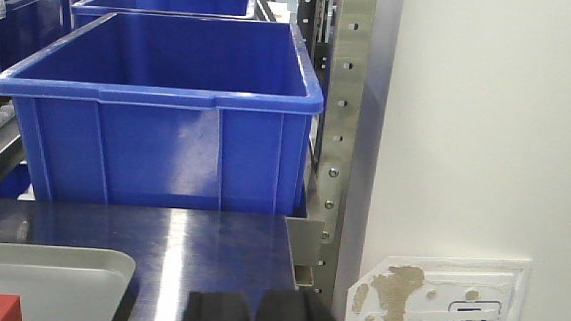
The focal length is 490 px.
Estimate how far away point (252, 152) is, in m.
0.56
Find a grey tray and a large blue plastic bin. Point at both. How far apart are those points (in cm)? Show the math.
Grey tray: pixel (71, 289), depth ~ 40.4 cm
Large blue plastic bin: pixel (146, 110), depth ~ 53.3 cm
Gap across the image ~ 17.0 cm
Depth gap = 53.3 - 40.4 = 12.9 cm
Straight-line distance = sqrt(gap across the image**2 + depth gap**2) = sqrt(17.0**2 + 12.9**2) = 21.3 cm
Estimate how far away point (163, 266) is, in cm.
45.7
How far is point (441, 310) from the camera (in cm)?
86.8
